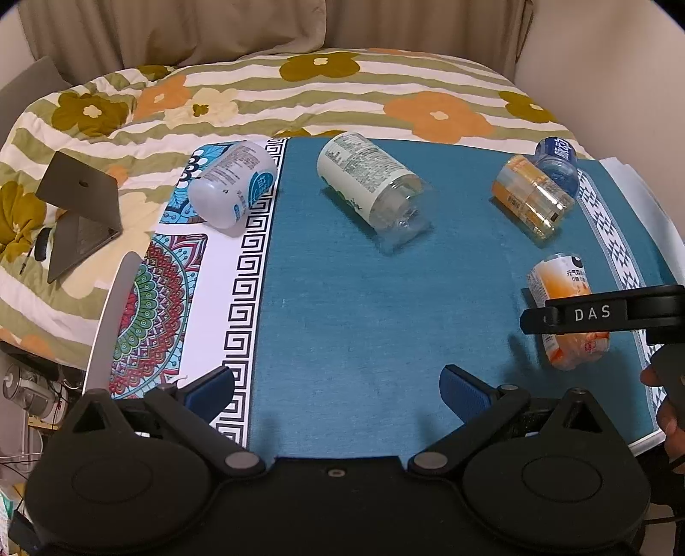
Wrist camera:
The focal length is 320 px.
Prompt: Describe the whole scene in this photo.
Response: Several bottles and containers lie on a blue surface with white patterned borders, seen from above with a black gripper at the bottom. Another black gripper marked DAS reaches in from the right, held by a person's hand, and touches an orange and white container. Behind the surface is a bed with striped, floral bedding and a grey laptop on it.

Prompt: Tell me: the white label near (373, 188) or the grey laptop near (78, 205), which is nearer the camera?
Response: The white label.

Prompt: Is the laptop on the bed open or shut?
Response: The laptop is open.

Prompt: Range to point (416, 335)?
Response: The depth is 24.8 cm.

